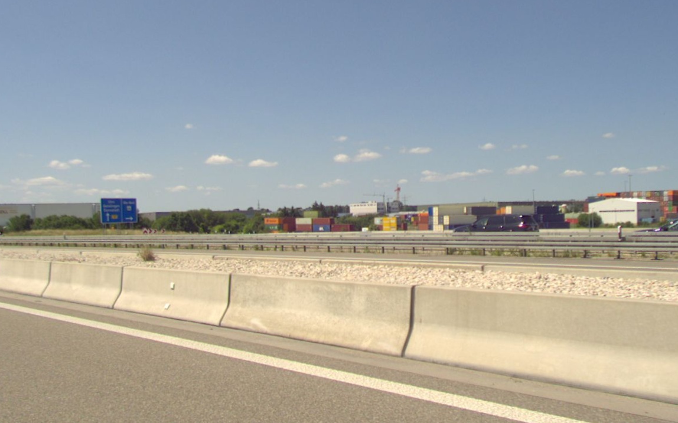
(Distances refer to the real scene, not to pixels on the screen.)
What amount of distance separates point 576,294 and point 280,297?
3976mm

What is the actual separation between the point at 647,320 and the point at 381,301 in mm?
2985

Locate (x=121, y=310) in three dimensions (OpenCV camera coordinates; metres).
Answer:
(-4.08, 1.80, 11.12)

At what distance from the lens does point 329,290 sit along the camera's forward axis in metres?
7.68

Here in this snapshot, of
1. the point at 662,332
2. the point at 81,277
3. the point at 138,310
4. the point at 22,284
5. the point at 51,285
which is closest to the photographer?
the point at 662,332

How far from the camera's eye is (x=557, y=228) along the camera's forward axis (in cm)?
3175

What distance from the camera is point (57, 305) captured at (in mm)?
12588

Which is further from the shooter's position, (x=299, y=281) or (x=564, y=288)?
(x=299, y=281)

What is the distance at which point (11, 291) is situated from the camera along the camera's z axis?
15002mm

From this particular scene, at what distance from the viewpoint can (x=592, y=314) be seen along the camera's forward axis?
5.40 metres

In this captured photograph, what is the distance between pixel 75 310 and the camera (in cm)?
1160

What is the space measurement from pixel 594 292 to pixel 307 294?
3.60m

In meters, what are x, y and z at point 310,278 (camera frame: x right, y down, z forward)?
(-0.43, 0.99, 8.88)

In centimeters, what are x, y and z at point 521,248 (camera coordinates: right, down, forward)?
(791, 158, 2533)

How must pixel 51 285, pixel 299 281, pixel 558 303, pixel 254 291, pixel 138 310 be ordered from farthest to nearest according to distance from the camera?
pixel 51 285
pixel 138 310
pixel 254 291
pixel 299 281
pixel 558 303

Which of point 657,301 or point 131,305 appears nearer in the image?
point 657,301

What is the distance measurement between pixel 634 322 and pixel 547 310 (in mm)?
799

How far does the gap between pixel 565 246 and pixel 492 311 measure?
64.0ft

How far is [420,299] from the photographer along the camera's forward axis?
6.65 metres

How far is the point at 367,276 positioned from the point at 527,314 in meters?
3.37

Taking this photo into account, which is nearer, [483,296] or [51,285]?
[483,296]

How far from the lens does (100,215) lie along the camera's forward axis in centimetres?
7935

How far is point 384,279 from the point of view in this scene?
834 cm
